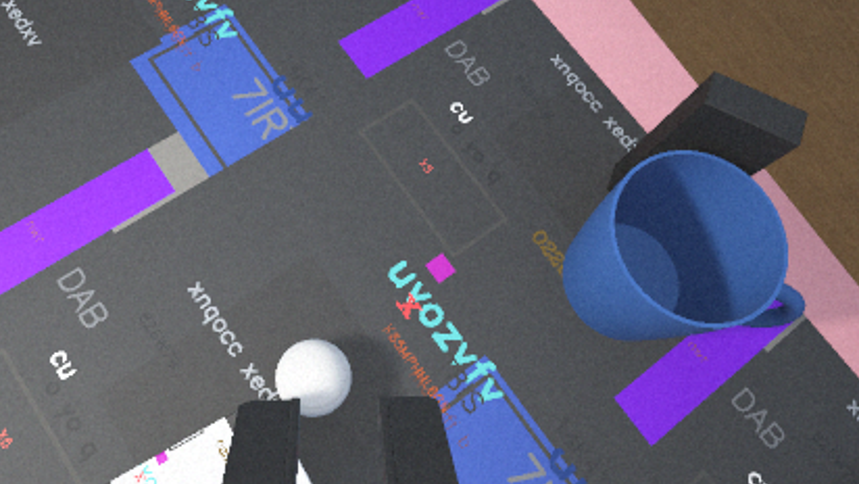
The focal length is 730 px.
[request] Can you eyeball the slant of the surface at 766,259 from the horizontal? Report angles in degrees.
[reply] ~87 deg.
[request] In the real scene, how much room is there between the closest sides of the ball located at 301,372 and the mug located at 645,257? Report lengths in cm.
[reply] ~13.8cm.
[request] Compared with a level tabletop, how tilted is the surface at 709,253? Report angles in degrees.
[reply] ~84 deg.
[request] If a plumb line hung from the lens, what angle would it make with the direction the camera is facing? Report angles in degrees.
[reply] ~19 deg.
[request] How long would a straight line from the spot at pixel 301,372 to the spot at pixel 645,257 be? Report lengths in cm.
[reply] ~23.1cm.
